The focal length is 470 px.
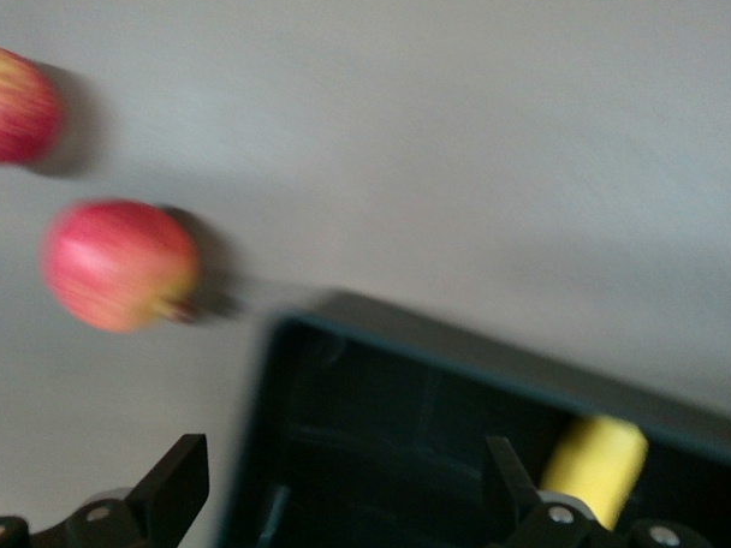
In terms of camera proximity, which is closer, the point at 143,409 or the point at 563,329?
the point at 563,329

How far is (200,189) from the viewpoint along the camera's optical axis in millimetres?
308

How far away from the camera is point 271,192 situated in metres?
0.302

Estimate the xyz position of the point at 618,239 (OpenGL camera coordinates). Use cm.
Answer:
(15.4, 2.1, -27.9)

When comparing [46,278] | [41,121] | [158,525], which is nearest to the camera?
[158,525]

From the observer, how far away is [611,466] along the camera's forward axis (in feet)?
0.857

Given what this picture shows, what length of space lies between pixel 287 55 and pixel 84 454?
330 millimetres

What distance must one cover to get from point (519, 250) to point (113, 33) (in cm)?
29.0

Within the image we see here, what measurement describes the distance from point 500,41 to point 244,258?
0.677 feet

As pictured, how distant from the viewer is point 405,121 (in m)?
0.284

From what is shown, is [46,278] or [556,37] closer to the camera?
[556,37]

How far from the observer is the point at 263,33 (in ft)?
0.941

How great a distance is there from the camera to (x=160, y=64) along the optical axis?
0.298 m

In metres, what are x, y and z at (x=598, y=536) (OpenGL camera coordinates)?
(0.051, -0.057, -0.099)

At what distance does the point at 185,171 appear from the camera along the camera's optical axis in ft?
1.010

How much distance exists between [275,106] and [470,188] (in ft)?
0.430

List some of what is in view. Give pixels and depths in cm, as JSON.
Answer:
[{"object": "box", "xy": [382, 448], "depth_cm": 32.1}, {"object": "banana", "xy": [595, 466], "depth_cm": 26.4}]

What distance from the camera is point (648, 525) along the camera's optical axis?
99 millimetres
